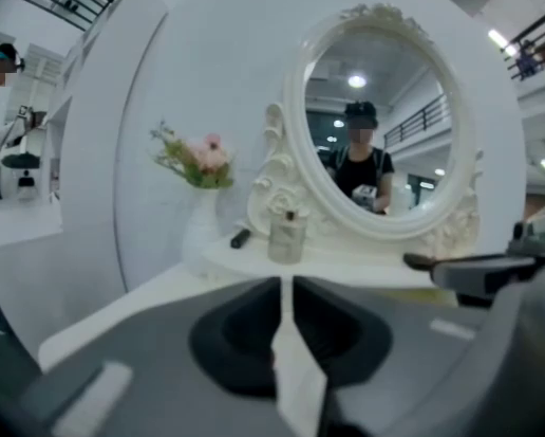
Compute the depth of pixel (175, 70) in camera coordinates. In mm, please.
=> 396 mm.
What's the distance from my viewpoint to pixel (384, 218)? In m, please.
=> 0.316 m.
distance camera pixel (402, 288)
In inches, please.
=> 9.1 in.
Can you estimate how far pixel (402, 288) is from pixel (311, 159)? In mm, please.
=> 312 mm.
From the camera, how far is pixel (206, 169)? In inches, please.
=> 12.3 in.
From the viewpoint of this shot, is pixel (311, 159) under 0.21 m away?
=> No.
